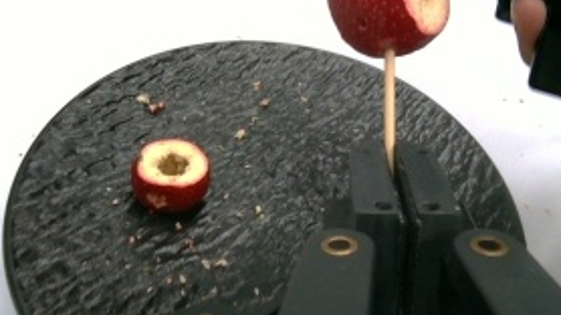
Give your best guess for how wide the fruit located at [172, 162] is.
A. 0.028 meters
B. 0.015 meters
A.
